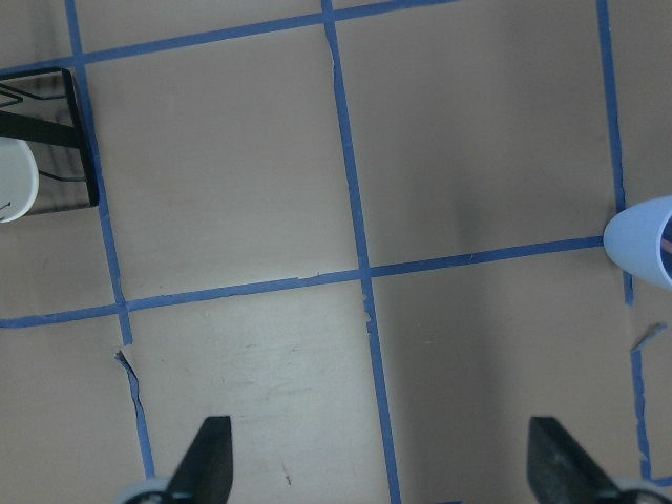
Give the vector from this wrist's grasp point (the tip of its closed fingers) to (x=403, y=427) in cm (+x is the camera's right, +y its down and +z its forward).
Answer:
(5.0, 11.0, 30.7)

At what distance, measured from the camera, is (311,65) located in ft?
1.451

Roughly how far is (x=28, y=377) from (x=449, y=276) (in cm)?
42.3

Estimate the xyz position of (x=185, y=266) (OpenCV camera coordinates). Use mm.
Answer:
(-146, 12, 464)

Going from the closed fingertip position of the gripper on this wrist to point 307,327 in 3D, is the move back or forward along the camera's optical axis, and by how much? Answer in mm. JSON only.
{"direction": "forward", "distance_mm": 303}

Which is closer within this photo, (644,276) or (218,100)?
(644,276)

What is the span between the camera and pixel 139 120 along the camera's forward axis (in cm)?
45.4

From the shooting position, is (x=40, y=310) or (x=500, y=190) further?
(x=40, y=310)

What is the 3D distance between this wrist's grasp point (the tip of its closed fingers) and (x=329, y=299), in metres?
0.301

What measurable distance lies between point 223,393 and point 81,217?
0.708 feet

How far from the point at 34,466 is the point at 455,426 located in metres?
0.422

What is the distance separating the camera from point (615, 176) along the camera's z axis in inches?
17.27

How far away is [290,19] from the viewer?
44.0 cm

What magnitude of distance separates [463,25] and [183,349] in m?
0.396

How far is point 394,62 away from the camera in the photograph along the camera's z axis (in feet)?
1.439

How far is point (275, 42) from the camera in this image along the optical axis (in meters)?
0.442

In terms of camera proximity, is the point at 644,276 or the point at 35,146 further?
the point at 35,146

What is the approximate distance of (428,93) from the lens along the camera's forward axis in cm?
44.0

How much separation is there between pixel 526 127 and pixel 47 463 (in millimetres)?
567

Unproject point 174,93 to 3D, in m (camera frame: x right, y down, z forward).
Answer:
(-0.152, -0.148, 0.450)

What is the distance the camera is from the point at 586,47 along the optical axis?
430mm

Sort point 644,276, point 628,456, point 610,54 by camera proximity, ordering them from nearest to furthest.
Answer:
point 644,276, point 610,54, point 628,456

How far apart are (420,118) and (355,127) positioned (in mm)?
60

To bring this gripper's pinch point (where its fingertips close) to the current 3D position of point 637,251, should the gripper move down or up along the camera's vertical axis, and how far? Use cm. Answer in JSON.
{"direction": "up", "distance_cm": 5.9}

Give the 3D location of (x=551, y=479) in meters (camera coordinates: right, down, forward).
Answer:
(0.056, 0.060, 0.128)

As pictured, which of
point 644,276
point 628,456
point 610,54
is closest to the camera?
point 644,276

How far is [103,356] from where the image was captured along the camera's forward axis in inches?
18.70
